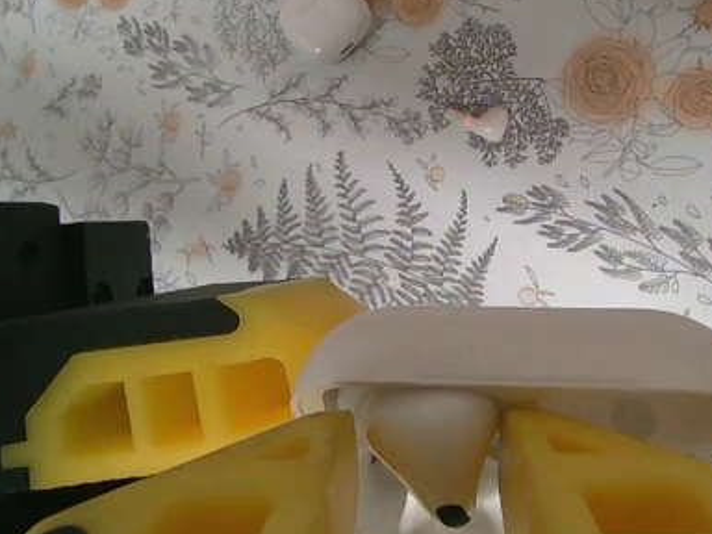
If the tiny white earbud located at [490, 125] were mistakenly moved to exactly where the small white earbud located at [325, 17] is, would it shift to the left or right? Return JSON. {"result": "left"}
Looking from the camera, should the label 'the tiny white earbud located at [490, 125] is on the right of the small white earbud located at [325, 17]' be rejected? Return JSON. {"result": "no"}
